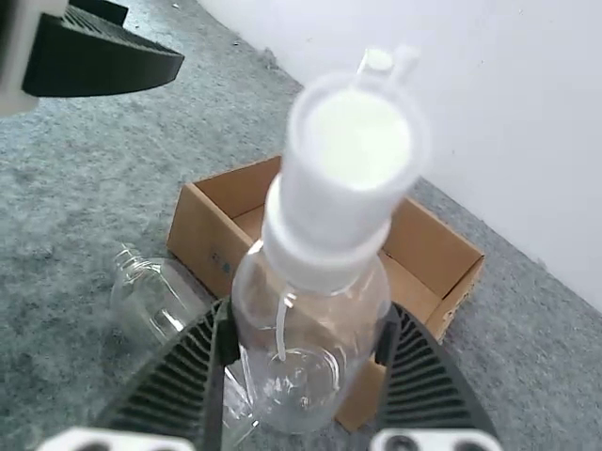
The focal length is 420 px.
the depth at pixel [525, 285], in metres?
Its depth is about 0.407 metres.
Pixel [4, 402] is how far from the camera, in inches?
Roughly 6.9 inches.
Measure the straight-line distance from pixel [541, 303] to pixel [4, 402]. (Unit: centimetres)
approx 40.6 centimetres
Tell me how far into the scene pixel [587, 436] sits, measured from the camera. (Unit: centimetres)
The camera is 29.1 centimetres from pixel [587, 436].
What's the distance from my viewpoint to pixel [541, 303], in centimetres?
Somewhere near 39.4 centimetres.
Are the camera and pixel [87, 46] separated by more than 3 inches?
Yes
